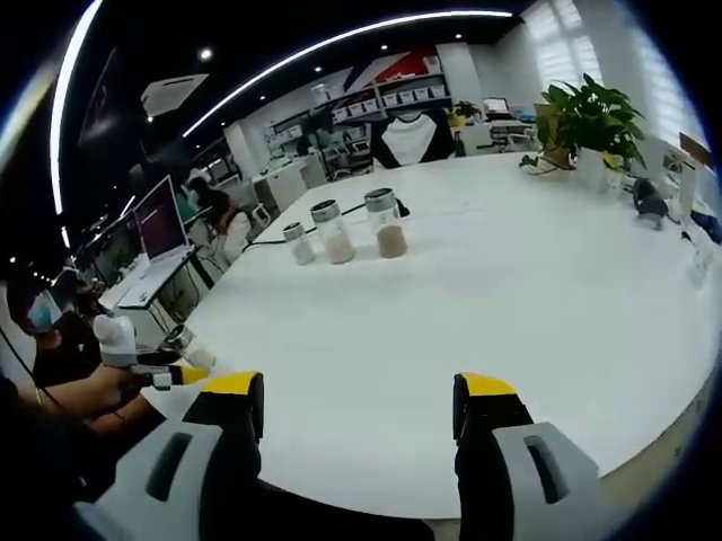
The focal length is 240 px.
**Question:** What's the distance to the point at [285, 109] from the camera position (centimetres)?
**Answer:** 446.8 cm

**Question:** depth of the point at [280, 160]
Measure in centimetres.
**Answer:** 372.0 cm

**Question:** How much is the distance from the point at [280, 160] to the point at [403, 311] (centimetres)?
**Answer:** 418.8 cm

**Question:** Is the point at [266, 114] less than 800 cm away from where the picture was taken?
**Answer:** yep

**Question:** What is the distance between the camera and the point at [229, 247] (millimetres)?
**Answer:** 1959 mm

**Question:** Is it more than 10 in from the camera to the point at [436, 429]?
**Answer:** nope

